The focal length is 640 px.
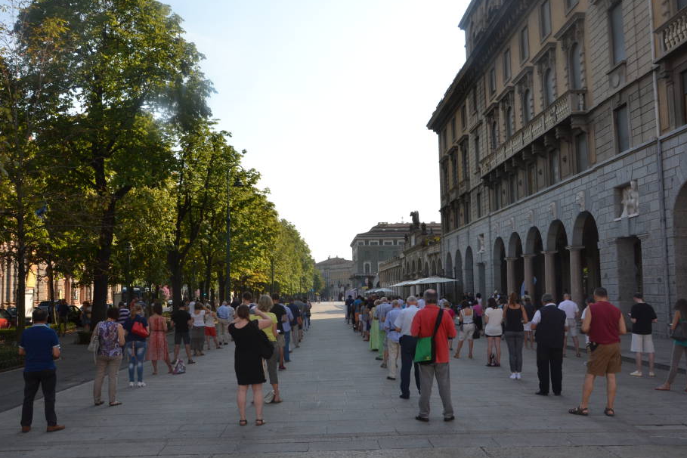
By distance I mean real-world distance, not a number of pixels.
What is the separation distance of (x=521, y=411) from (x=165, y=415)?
536 cm

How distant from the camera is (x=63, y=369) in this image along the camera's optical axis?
17.4 m

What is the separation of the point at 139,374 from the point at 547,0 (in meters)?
25.7

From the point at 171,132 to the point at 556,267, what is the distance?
21.0 meters

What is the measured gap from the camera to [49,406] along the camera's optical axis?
8.80 m

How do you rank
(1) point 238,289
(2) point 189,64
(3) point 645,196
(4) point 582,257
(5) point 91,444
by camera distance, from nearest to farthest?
(5) point 91,444, (3) point 645,196, (2) point 189,64, (4) point 582,257, (1) point 238,289

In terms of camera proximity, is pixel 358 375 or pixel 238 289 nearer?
pixel 358 375

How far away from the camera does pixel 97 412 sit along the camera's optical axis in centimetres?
1035

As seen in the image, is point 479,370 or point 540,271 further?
point 540,271

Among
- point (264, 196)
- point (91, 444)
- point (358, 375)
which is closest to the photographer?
point (91, 444)

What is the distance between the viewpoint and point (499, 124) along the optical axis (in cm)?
3801

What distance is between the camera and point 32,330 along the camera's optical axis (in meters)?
9.08

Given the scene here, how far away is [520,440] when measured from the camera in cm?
757

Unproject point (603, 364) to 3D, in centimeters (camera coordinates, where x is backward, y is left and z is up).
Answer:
(-910, -364, -190)

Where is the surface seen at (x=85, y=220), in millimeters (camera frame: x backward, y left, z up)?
(-20267, 8186, 275)

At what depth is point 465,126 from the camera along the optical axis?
47262 mm

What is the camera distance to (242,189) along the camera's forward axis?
3749 centimetres

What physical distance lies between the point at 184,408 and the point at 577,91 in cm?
2160

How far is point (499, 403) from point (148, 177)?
16815 millimetres

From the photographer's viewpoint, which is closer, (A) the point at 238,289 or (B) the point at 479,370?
(B) the point at 479,370

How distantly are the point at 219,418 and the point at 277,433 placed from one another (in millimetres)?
1538

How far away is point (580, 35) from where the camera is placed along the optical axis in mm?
26587

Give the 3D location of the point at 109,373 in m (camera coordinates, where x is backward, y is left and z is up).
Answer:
(-11.05, 4.03, -2.50)
